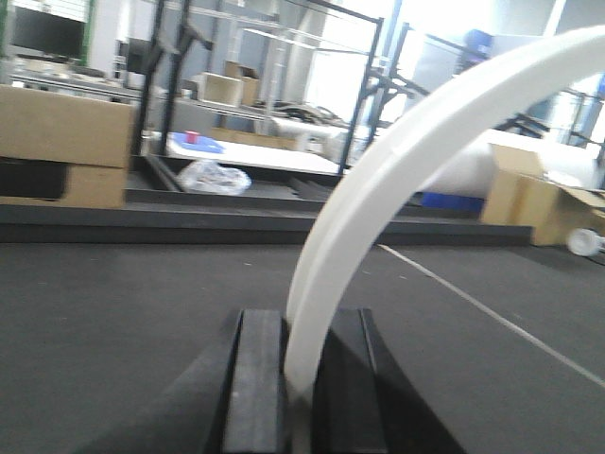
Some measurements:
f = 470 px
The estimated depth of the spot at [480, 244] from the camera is 1.582 m.
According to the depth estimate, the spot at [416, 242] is 1.428 m from the camera.
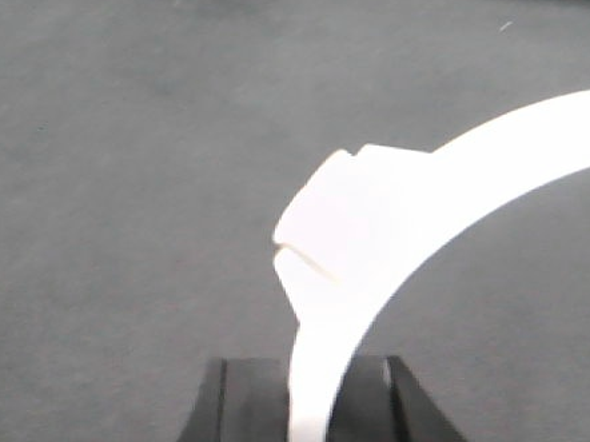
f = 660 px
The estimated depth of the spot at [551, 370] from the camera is 0.441 m.
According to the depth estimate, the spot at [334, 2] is 0.827 m from the camera.
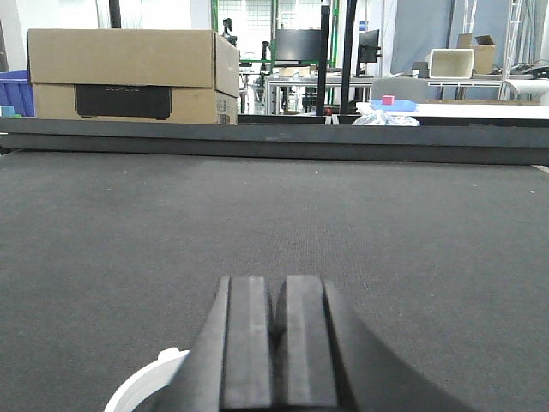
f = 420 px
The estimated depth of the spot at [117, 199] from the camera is 0.754 m.
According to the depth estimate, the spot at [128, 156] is 1.053 m from the camera.
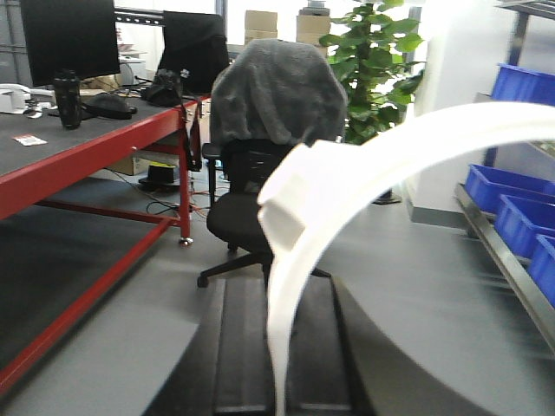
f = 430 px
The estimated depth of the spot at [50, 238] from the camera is 2.410 m.
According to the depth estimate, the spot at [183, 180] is 2.307 m from the camera.
